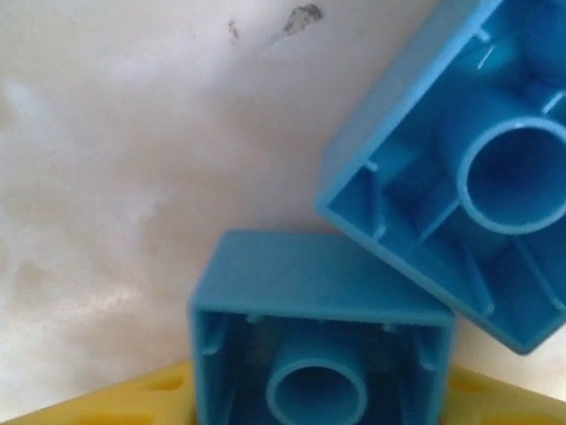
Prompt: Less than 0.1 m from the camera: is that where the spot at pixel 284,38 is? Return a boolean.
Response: True

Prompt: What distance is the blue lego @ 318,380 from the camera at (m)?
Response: 0.075

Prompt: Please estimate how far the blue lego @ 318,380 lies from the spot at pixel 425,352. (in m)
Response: 0.018

